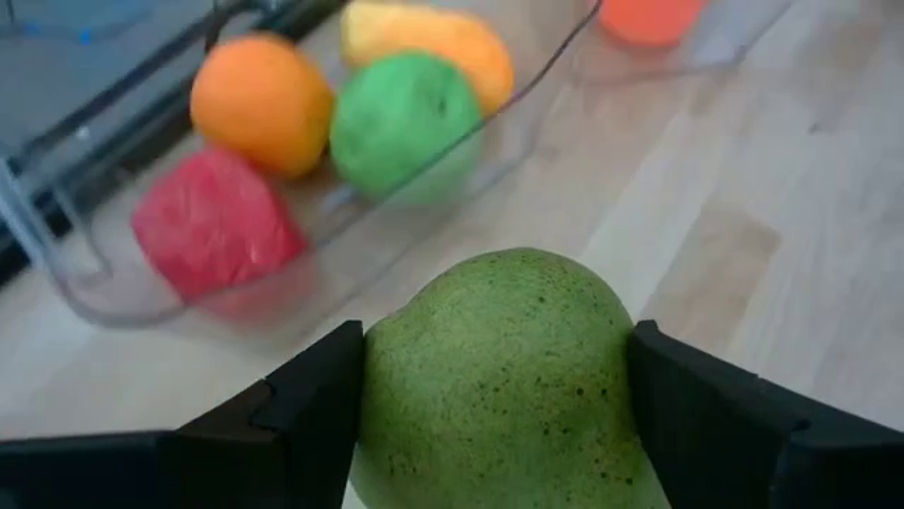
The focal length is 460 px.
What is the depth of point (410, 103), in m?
0.215
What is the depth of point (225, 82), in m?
0.234
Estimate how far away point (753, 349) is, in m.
0.252
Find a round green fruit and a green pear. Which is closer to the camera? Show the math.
Round green fruit: pixel (406, 105), depth ≈ 21.4 cm
Green pear: pixel (497, 422), depth ≈ 8.4 cm
Compare the depths: 8.4 < 21.4
Answer: green pear
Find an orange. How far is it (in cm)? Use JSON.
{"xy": [262, 94], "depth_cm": 23.6}
